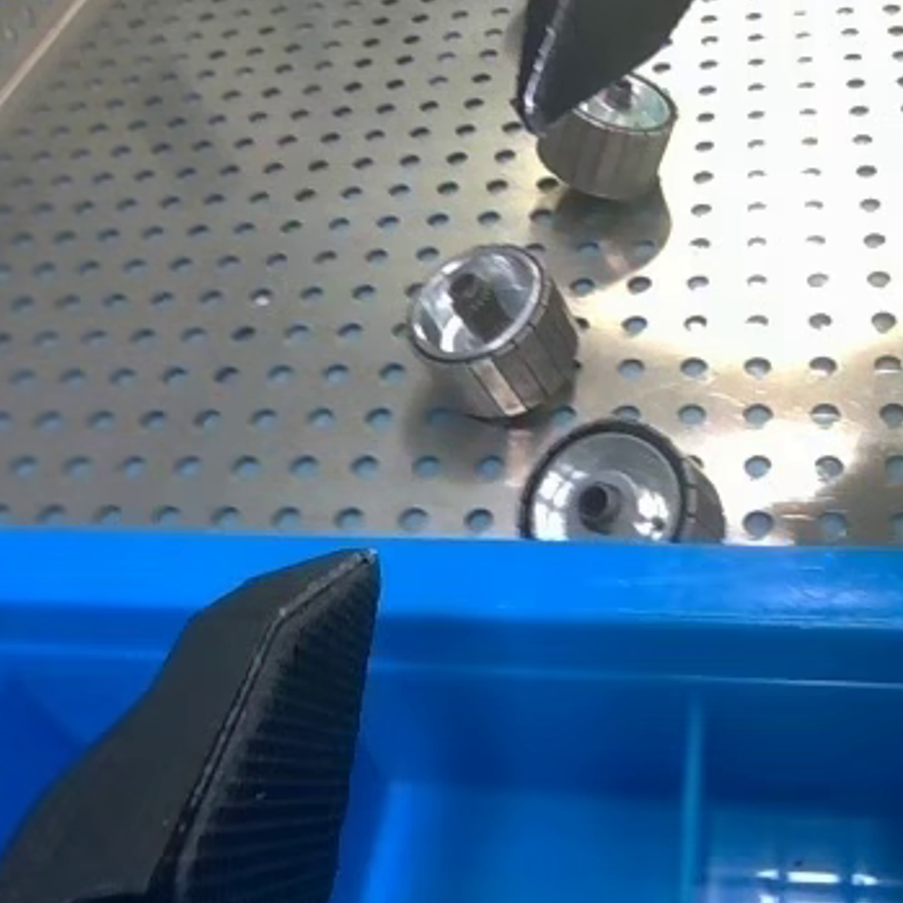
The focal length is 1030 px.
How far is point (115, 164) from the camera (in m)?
0.343
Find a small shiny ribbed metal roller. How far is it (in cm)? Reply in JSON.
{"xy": [492, 329], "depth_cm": 24.2}
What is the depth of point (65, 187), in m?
0.339
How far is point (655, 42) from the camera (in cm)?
15.5
